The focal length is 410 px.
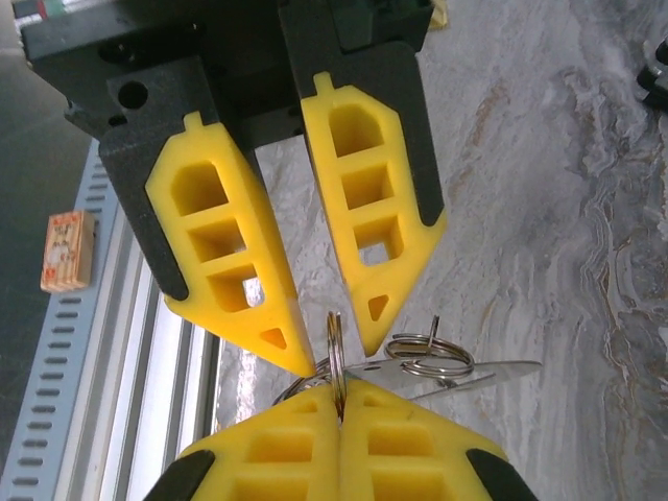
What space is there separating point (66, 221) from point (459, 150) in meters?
0.309

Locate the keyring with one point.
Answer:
(334, 350)

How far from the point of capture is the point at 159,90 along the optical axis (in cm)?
8.6

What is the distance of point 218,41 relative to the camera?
0.090 meters

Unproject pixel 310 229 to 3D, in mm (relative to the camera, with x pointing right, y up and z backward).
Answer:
(-19, 16, -305)

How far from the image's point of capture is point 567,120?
315mm

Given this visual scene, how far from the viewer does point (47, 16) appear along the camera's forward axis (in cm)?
8.6

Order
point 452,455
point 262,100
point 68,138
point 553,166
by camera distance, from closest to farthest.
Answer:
1. point 452,455
2. point 262,100
3. point 553,166
4. point 68,138

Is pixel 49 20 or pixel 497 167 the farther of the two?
pixel 497 167

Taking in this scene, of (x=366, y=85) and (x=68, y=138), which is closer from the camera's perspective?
(x=366, y=85)

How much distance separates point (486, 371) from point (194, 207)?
0.221m

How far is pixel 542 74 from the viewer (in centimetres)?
33.4

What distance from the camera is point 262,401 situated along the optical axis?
0.264 metres

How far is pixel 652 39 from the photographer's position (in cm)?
33.4

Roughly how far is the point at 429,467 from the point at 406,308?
0.722ft

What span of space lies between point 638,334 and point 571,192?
0.105m

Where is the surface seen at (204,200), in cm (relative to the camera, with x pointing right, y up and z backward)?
(-3.2, 1.2, -9.8)

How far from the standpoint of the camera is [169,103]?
0.281 ft
